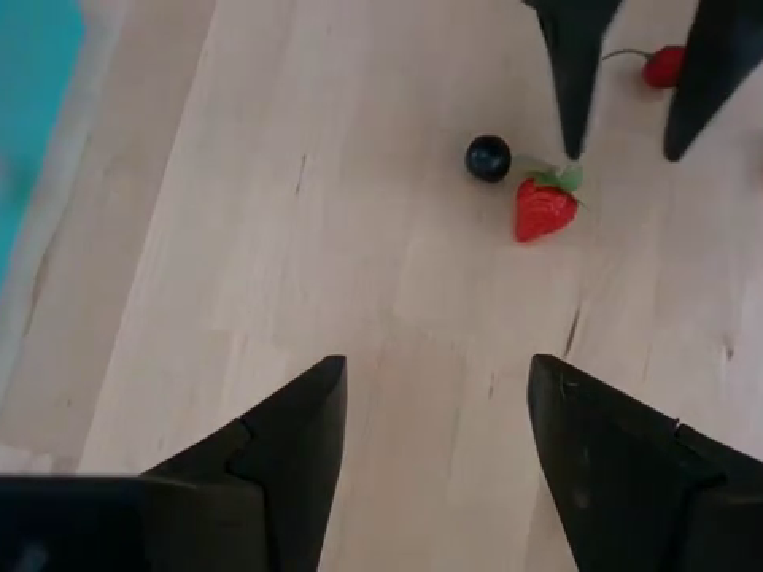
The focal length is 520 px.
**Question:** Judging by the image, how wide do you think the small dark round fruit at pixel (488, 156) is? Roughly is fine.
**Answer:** 24 mm

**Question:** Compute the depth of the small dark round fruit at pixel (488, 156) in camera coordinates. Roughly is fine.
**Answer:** 274 mm

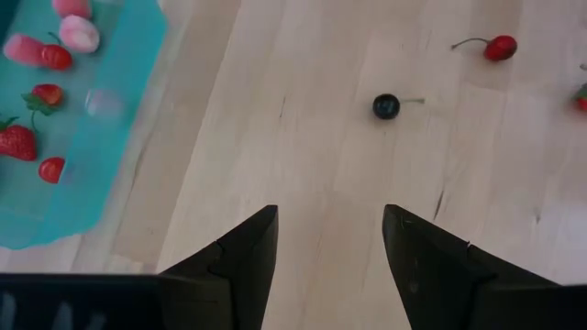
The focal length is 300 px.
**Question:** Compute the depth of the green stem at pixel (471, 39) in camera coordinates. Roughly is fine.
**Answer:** 297 mm

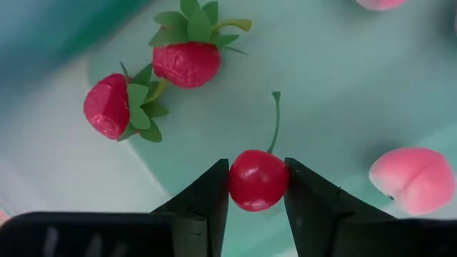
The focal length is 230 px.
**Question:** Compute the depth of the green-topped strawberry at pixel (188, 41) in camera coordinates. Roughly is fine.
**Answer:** 101 mm

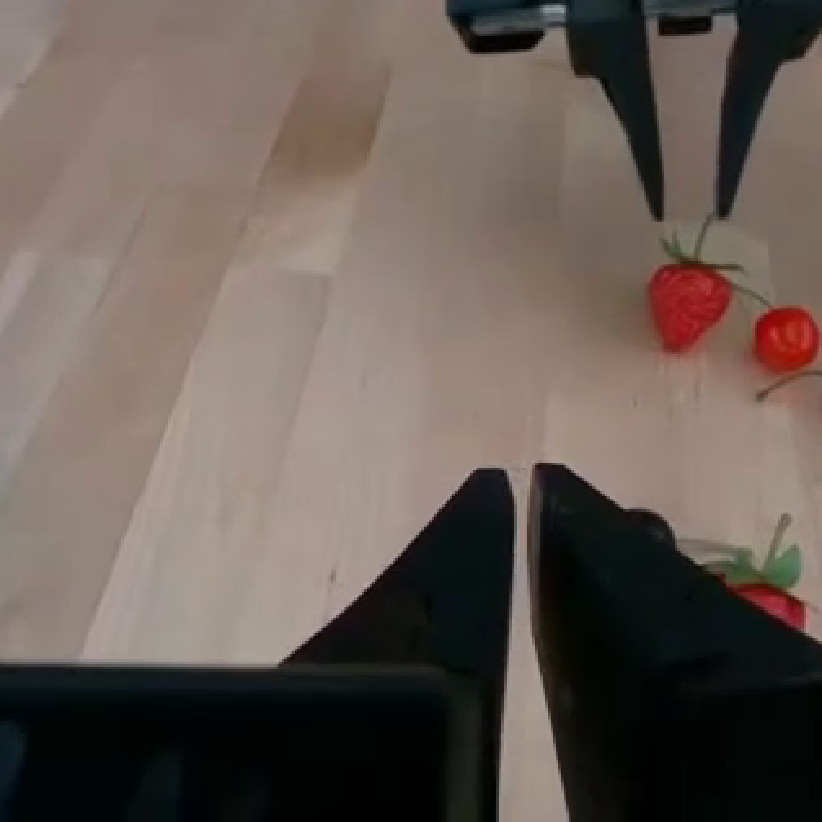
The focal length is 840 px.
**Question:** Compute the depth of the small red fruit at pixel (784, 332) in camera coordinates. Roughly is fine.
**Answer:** 327 mm

